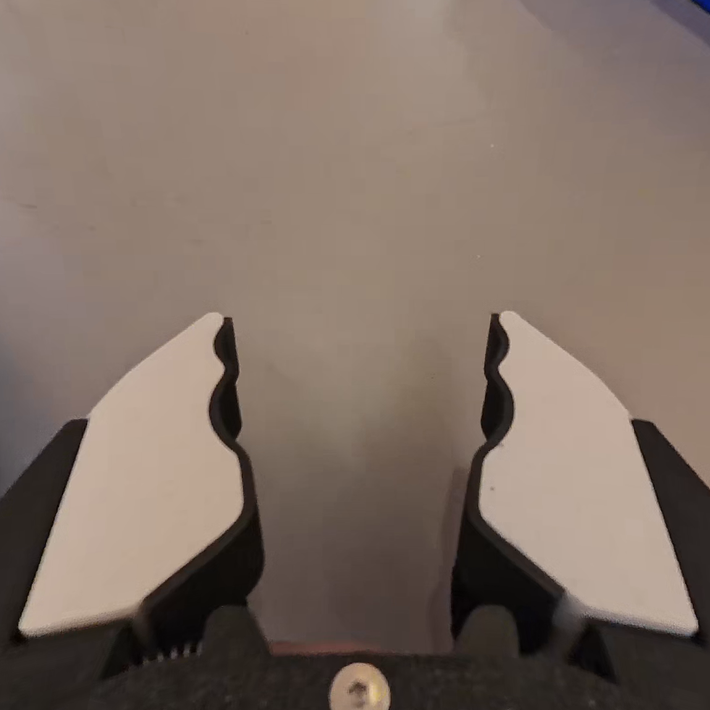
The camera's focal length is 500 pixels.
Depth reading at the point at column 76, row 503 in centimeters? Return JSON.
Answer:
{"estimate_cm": 7.5}
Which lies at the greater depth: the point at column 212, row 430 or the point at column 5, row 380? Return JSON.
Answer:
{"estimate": "point at column 5, row 380"}
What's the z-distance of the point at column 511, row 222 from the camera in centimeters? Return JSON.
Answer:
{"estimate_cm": 23.3}
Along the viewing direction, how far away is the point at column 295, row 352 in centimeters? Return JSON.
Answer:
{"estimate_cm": 19.8}
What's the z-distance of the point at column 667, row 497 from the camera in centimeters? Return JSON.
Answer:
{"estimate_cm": 7.3}
